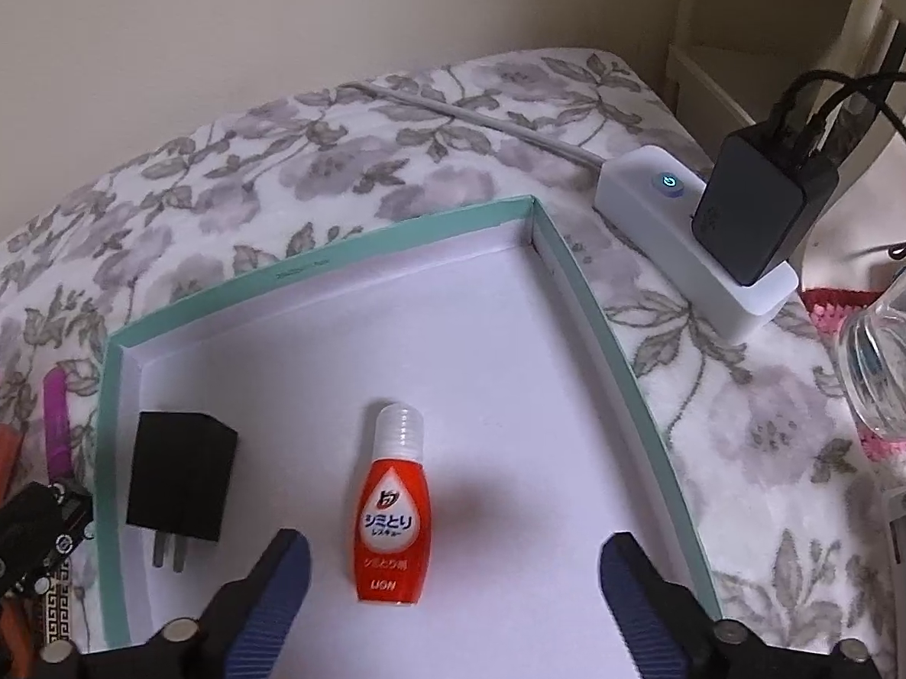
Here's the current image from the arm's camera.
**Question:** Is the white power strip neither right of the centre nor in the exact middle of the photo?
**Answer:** no

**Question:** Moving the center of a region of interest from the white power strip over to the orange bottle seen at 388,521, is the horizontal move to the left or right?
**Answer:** left

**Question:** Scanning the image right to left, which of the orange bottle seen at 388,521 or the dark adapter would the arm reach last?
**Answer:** the orange bottle

